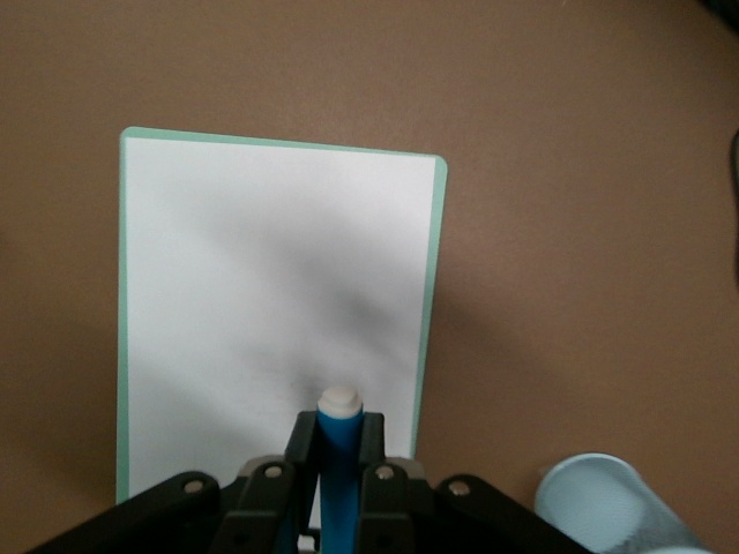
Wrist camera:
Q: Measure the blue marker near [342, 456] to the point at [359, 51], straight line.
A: Close to 256 mm.
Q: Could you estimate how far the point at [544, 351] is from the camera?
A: The depth is 321 mm.
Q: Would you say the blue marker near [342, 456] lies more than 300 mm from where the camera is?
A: no
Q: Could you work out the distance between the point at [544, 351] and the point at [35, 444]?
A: Looks like 385 mm.
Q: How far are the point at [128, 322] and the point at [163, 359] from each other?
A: 36 mm or so.
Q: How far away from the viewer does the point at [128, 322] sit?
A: Roughly 319 mm.
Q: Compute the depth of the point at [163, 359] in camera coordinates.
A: 322 mm, roughly.
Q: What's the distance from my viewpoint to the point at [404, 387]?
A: Looks like 324 mm.
